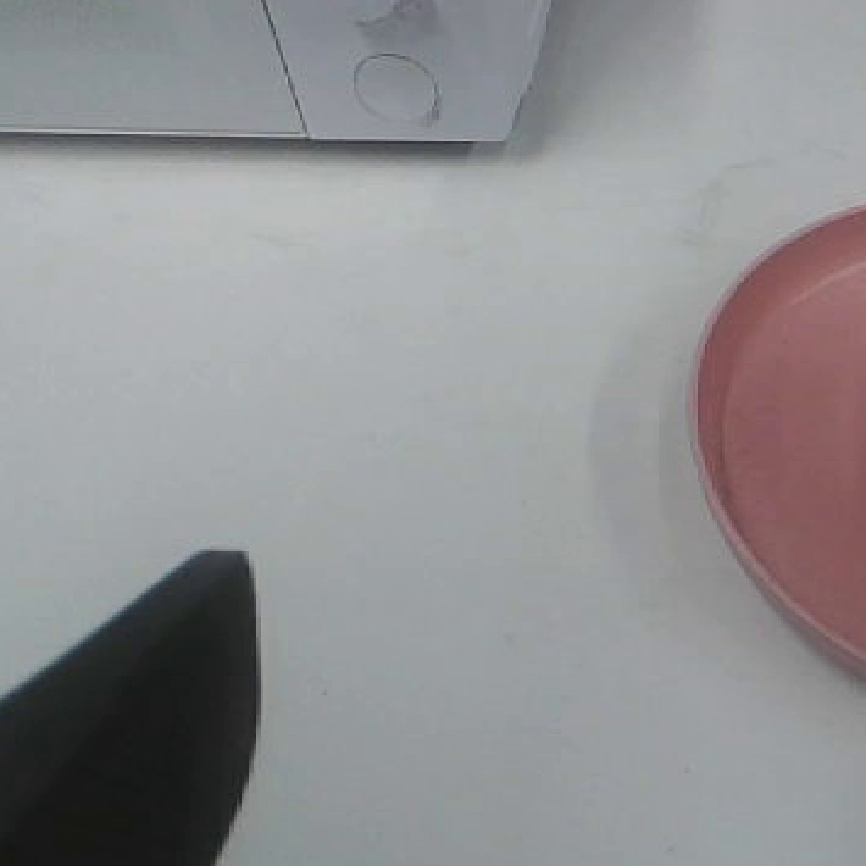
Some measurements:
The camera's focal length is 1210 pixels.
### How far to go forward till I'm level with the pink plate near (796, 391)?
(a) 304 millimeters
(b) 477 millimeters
(a) 304 millimeters

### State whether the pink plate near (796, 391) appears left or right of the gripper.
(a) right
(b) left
(a) right

